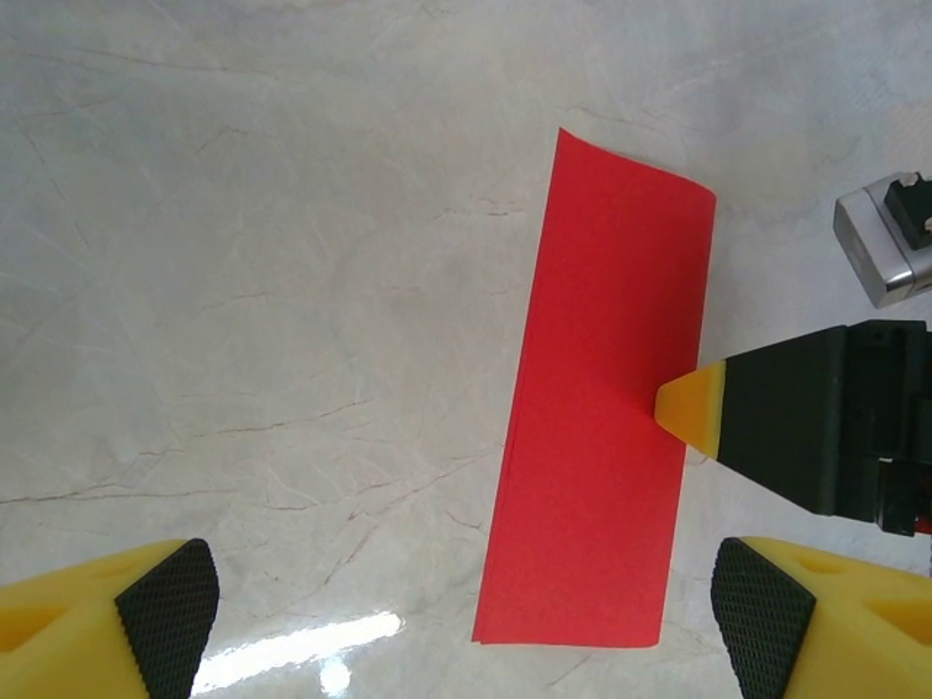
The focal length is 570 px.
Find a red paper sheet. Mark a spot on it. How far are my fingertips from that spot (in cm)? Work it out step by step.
Where the fingertips would meet: at (462, 567), depth ≈ 9.3 cm
Red paper sheet: at (580, 542), depth ≈ 22.4 cm
Ahead = object depth − fingertip depth = 22.4 − 9.3 = 13.1 cm
Right of the fingertips ≈ 4.7 cm
Down from the fingertips ≈ 4.0 cm
Total distance = √(ahead² + right² + down²) = √(13.1² + 4.7² + 4.0²) = 14.5 cm
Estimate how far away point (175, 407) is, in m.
0.136
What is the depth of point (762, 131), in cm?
32.2
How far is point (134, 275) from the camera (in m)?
0.130
